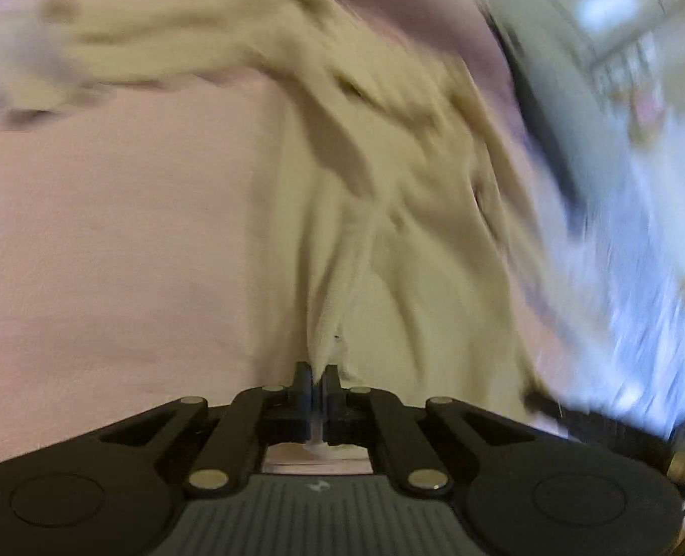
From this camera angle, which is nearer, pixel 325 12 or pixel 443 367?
pixel 443 367

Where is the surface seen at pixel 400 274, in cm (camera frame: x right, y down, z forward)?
(4.7, -0.3, 30.0)

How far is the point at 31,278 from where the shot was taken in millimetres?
162

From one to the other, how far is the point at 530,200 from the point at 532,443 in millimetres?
499

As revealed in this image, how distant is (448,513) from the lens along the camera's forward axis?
0.051 metres

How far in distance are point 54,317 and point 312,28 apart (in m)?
0.390

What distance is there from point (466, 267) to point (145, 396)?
28.4 centimetres

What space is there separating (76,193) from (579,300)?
622 mm

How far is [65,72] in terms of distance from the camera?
20.2 centimetres

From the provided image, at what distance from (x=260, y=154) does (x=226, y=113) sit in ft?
0.151

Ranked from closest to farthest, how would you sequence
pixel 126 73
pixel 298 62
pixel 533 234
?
pixel 126 73, pixel 298 62, pixel 533 234

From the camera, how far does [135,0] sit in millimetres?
254

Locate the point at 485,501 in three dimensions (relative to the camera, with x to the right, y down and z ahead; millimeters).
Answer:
(25, 37, 52)

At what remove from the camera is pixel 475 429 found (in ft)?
0.272

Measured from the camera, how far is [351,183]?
0.304 metres

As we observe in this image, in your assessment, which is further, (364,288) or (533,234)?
(533,234)

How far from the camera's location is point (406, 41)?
1.558 feet

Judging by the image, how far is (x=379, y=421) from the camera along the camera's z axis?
0.084 metres

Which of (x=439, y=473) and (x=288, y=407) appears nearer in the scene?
(x=439, y=473)

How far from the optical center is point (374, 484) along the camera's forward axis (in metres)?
0.060

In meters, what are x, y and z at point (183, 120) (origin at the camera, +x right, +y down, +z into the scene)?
(-0.117, -0.120, 0.247)

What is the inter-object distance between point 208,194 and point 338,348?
0.449 feet

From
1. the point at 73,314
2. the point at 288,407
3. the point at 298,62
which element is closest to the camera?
the point at 288,407
